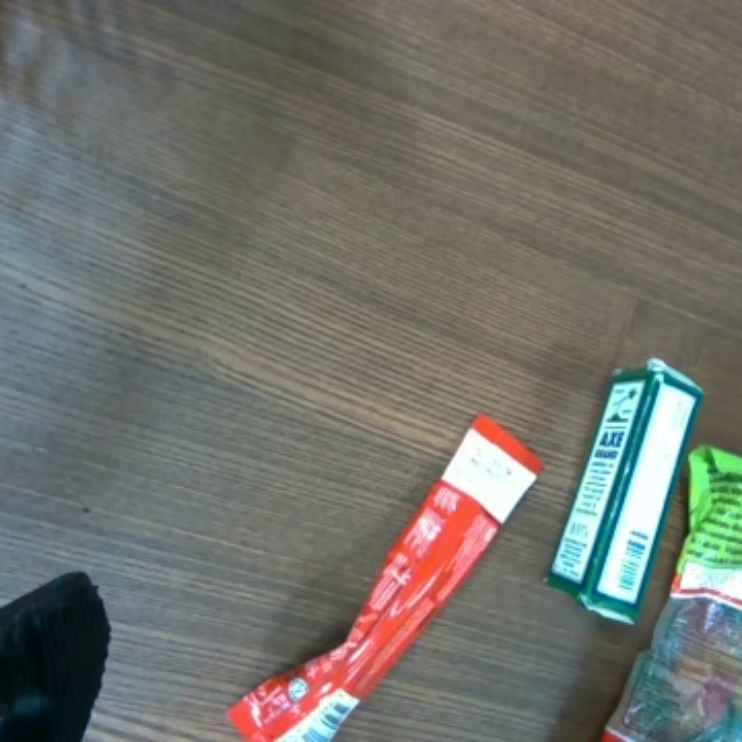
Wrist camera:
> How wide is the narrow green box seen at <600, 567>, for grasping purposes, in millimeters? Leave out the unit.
36
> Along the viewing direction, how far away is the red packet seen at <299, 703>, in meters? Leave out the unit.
0.238
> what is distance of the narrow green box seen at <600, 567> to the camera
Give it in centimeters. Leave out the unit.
25.3
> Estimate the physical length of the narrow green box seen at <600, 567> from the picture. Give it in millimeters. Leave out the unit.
98
